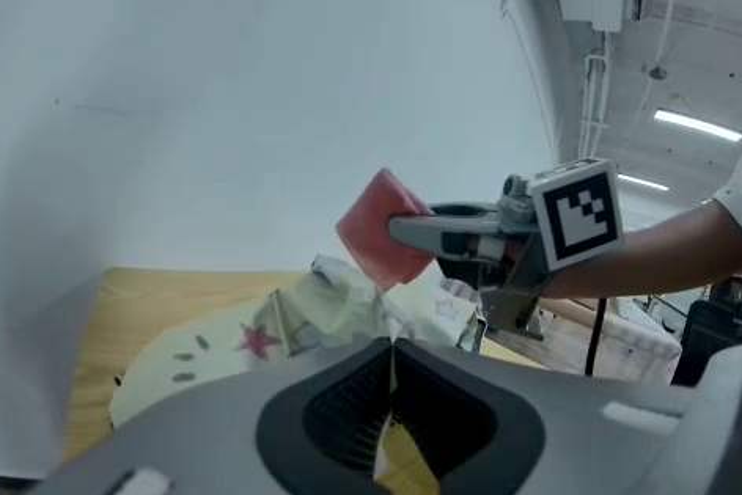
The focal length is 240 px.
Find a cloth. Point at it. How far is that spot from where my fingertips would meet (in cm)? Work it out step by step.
Where the fingertips would meet: at (404, 330), depth ≈ 11.0 cm
Cloth: at (384, 261), depth ≈ 24.5 cm
Ahead = object depth − fingertip depth = 24.5 − 11.0 = 13.5 cm
Right of the fingertips ≈ -1.2 cm
Down from the fingertips ≈ -1.1 cm
Straight-line distance = √(ahead² + right² + down²) = √(13.5² + (-1.2)² + (-1.1)²) = 13.6 cm
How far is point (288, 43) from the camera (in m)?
0.369
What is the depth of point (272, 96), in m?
0.387
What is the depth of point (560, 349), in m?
1.885
